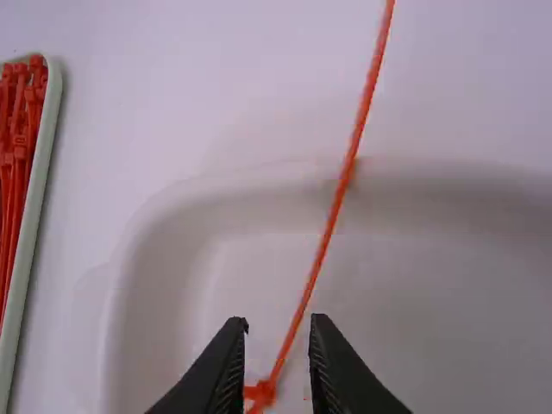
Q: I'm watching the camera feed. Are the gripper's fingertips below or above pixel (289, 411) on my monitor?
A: Above.
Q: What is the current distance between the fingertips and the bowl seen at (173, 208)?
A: Approx. 8.3 centimeters.
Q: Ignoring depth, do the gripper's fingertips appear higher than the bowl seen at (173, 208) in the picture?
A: No.
